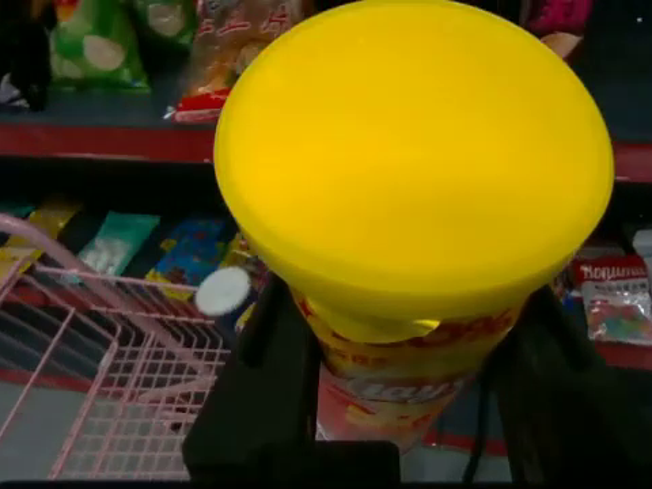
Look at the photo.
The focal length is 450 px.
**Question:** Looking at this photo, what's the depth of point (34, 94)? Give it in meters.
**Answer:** 0.736 m

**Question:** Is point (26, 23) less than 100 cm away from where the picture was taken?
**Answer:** yes

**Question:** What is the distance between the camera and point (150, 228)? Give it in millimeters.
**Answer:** 1071 mm

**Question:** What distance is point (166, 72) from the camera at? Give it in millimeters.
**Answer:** 742 mm

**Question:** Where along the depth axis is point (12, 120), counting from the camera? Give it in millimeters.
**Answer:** 702 mm

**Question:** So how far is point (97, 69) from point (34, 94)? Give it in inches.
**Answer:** 4.3 in

